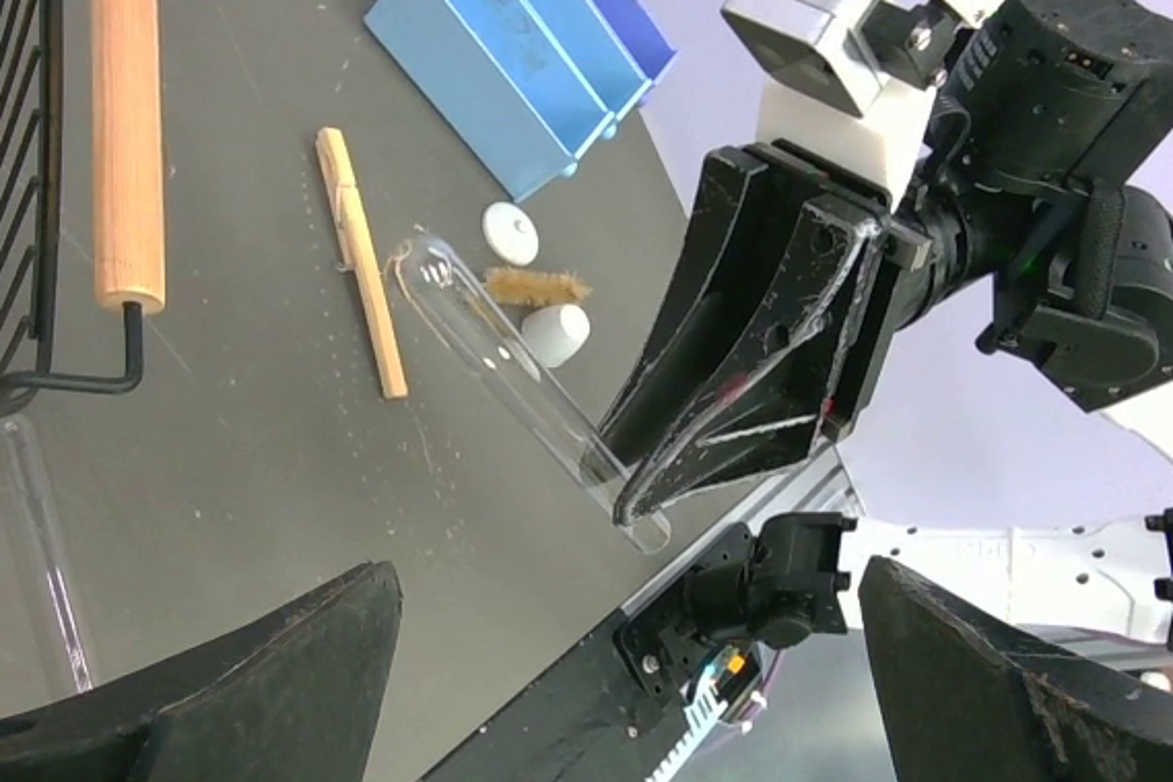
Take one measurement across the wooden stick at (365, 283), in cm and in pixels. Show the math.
Real size ≈ 17.9 cm
Edges: (325, 128), (396, 397)
Apparent size = √((396 - 325)² + (397 - 128)²) = 278 px
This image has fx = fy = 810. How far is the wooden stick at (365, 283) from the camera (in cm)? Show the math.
Depth = focal length · real size / apparent size = 810 · 17.9 / 278 = 52.2 cm
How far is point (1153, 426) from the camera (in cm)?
35.2
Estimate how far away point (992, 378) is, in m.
0.775
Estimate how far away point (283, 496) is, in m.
0.453
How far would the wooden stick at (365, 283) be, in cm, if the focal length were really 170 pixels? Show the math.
Depth = focal length · real size / apparent size = 170 · 17.9 / 278 = 10.9 cm
